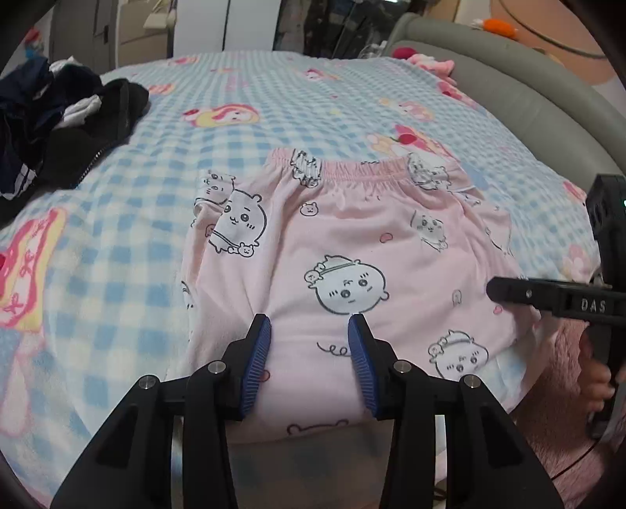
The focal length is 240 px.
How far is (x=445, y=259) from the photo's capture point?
151 mm

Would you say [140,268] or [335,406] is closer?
[335,406]

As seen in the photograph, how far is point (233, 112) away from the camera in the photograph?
0.29m

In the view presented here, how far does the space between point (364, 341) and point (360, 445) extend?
0.05 m

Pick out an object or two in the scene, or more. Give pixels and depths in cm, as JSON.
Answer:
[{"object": "checked bed", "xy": [274, 98], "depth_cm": 37.6}, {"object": "pink pants", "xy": [352, 251], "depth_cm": 13.9}]

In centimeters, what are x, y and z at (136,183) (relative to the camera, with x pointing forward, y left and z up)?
(16.0, 14.4, 6.5)

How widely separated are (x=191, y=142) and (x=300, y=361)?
0.24m

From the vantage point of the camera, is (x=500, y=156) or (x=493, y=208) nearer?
(x=493, y=208)

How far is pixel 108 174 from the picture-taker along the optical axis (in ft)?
0.52

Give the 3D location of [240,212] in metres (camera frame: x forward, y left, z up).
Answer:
(0.133, 0.038, 0.027)

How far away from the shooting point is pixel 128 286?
104mm

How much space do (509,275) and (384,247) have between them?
0.12 meters

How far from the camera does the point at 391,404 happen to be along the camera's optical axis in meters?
0.06

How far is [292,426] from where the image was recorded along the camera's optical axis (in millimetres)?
80

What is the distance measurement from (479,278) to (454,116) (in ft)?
2.02

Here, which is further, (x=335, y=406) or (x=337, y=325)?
(x=337, y=325)

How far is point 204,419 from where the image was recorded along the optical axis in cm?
5.2

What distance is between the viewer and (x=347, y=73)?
27.86 inches
